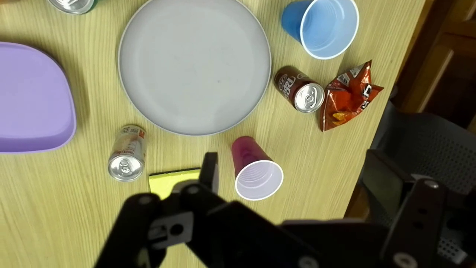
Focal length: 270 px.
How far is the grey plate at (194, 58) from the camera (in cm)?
47.6
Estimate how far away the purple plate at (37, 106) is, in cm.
46.5
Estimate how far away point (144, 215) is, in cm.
9.9
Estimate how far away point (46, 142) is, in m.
0.481
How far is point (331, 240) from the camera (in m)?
0.089
